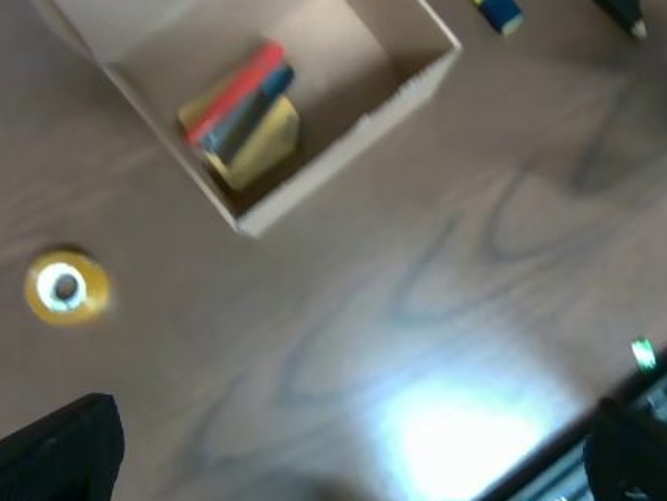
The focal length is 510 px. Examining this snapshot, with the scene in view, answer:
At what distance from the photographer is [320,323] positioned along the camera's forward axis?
41.8 centimetres

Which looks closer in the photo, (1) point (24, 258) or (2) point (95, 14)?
(2) point (95, 14)

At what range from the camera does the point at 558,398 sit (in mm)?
420

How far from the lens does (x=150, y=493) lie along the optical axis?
0.410 m

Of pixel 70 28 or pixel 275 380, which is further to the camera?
pixel 275 380

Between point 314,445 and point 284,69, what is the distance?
301 millimetres

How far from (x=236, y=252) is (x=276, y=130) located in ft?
0.341

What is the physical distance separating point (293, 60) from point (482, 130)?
0.171 meters

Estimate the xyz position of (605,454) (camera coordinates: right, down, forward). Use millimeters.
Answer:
(48, 36, 88)

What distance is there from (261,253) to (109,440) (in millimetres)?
323

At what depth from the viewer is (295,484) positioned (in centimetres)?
41.3

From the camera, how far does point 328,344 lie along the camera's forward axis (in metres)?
0.418

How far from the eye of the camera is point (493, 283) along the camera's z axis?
1.386 ft

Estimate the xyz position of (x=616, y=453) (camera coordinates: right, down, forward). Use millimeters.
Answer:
(48, 34, 84)

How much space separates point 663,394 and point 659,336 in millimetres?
49

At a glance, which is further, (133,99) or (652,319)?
(652,319)

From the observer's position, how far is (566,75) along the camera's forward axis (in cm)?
43.1

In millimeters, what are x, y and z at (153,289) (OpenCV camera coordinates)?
(-146, 32, 416)

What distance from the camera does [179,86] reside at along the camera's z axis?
15.83 inches

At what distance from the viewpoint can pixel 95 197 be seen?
418 mm

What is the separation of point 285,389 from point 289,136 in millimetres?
205
